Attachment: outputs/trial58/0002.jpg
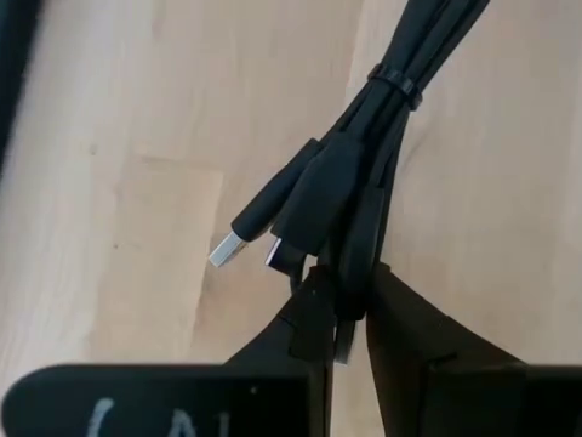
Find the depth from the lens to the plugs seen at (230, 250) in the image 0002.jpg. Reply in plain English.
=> The camera depth at the plugs seen at (230, 250) in the image 0002.jpg is 10.9 centimeters.
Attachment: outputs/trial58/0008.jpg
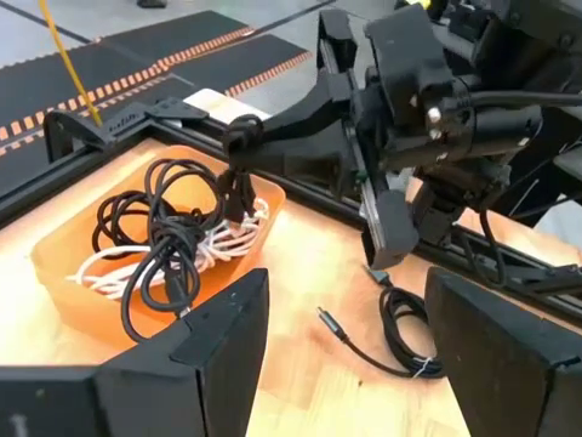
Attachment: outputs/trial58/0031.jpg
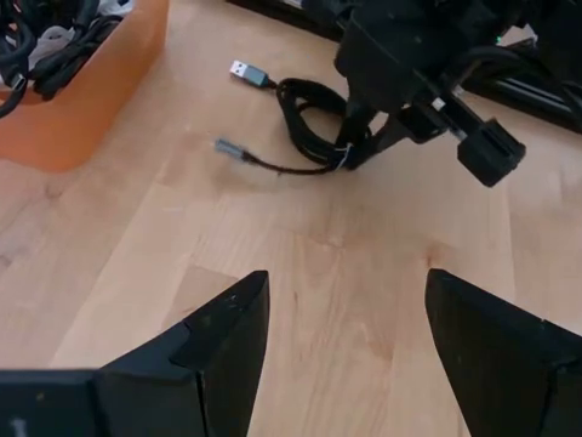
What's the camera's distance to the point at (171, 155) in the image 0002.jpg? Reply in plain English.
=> From the lens, the point at (171, 155) in the image 0002.jpg is about 17.9 centimeters away.
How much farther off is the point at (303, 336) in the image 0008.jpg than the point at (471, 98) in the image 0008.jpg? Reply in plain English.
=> The depth offset of the point at (303, 336) in the image 0008.jpg relative to the point at (471, 98) in the image 0008.jpg is 11.5 centimeters.
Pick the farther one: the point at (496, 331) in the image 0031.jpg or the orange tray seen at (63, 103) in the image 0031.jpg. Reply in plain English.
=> From the camera's viewpoint, the farther of the point at (496, 331) in the image 0031.jpg and the orange tray seen at (63, 103) in the image 0031.jpg is the orange tray seen at (63, 103) in the image 0031.jpg.
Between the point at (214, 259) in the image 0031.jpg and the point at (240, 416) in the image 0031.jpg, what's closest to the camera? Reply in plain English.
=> The nearer to the camera, of the point at (214, 259) in the image 0031.jpg and the point at (240, 416) in the image 0031.jpg, is the point at (240, 416) in the image 0031.jpg.
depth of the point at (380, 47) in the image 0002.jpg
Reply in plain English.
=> The camera's distance to the point at (380, 47) in the image 0002.jpg comes out to 16.7 centimeters.
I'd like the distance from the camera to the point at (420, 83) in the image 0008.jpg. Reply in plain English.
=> As far as I can tell, the point at (420, 83) in the image 0008.jpg is 19.4 centimeters from the camera.
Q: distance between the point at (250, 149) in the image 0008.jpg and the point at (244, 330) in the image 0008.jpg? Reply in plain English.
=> The point at (250, 149) in the image 0008.jpg and the point at (244, 330) in the image 0008.jpg sit about 19.1 centimeters from each other.
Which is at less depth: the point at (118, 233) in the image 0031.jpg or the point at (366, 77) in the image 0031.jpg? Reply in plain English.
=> Of the point at (118, 233) in the image 0031.jpg and the point at (366, 77) in the image 0031.jpg, nearest the camera position is the point at (366, 77) in the image 0031.jpg.
